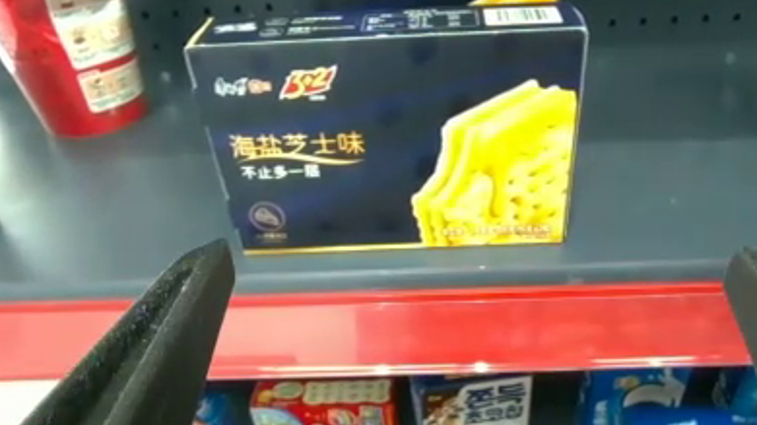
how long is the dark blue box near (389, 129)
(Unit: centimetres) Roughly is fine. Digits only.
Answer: 16
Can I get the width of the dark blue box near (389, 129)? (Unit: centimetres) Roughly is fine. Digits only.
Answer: 10
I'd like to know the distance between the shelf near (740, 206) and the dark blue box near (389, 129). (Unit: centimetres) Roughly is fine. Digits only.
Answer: 19
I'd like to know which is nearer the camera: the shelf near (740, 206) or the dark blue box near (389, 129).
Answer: dark blue box
